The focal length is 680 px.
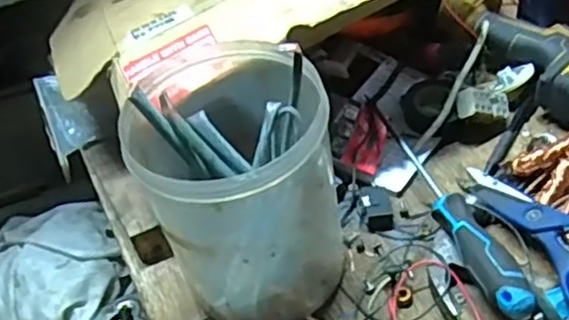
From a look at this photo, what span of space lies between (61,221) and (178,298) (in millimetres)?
408

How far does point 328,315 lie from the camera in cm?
53.5

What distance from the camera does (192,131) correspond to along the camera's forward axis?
0.489 meters

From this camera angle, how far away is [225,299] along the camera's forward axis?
1.659ft

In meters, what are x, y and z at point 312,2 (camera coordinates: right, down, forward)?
(0.022, -0.124, 0.531)

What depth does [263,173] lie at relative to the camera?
40.5cm

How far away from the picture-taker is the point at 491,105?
618mm

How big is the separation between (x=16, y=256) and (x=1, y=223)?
15.6cm

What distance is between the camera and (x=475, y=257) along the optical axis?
49.5 cm

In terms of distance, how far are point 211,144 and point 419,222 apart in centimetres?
19.5

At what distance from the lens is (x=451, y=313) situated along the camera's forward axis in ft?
1.641

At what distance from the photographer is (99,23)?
62.3 centimetres

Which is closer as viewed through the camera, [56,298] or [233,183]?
[233,183]

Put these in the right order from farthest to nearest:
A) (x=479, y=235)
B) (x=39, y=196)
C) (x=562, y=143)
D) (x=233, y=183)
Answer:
(x=39, y=196), (x=562, y=143), (x=479, y=235), (x=233, y=183)

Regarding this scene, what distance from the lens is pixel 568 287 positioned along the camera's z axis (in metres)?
0.471

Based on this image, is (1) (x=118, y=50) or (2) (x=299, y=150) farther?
(1) (x=118, y=50)

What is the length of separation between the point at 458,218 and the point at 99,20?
1.192 ft

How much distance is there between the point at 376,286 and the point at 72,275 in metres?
0.464

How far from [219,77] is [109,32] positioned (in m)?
0.130

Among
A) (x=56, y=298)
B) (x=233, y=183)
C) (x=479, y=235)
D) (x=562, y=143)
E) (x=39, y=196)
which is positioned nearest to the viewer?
(x=233, y=183)

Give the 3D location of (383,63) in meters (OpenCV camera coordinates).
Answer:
(0.100, -0.098, 0.683)

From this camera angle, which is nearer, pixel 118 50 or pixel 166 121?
pixel 166 121

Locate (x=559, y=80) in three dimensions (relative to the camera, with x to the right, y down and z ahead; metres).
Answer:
(0.247, -0.072, 0.593)
